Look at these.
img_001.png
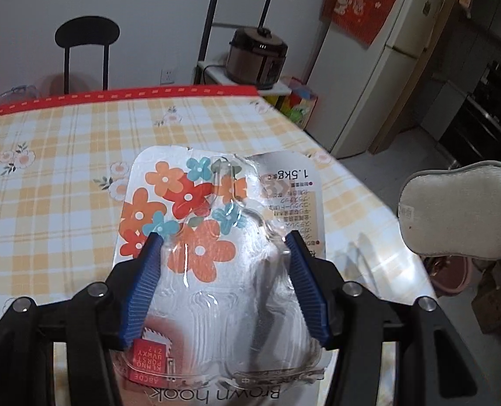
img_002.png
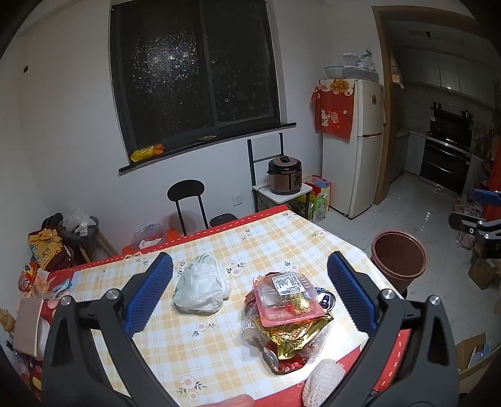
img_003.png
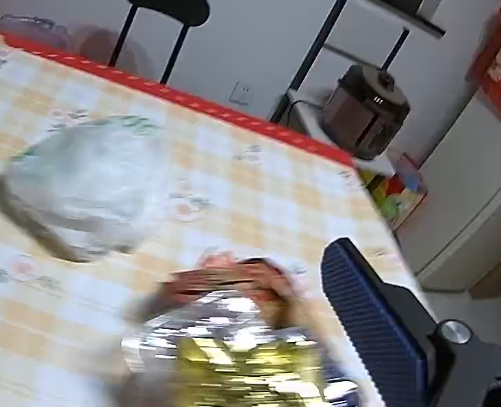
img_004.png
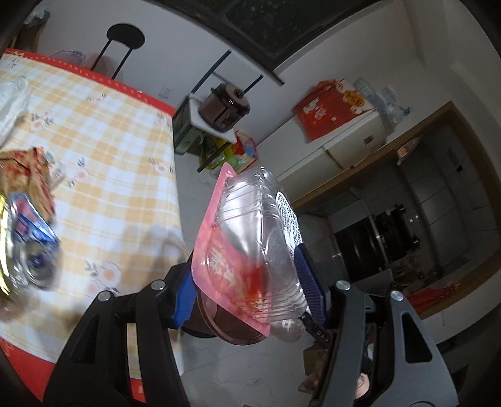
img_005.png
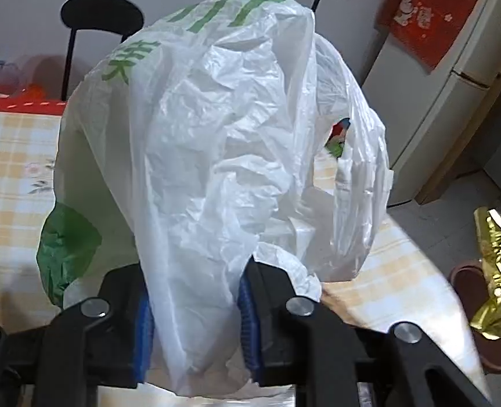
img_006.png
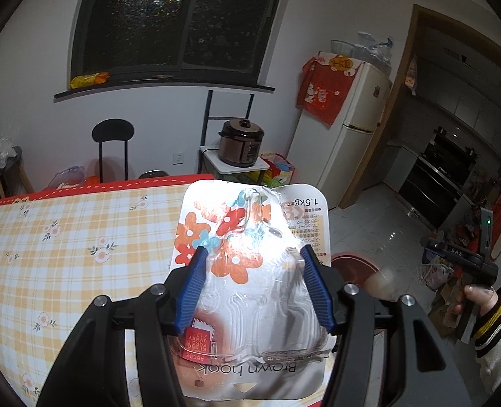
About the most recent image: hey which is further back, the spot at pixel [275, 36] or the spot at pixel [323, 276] the spot at pixel [275, 36]
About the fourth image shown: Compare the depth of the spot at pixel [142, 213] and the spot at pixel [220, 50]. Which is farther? the spot at pixel [220, 50]
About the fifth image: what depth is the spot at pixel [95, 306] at approximately 75 mm
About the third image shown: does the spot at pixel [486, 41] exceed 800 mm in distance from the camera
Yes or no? yes
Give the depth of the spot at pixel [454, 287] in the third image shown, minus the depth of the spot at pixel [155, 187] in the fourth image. 1648 mm
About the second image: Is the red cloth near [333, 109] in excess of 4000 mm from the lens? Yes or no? no
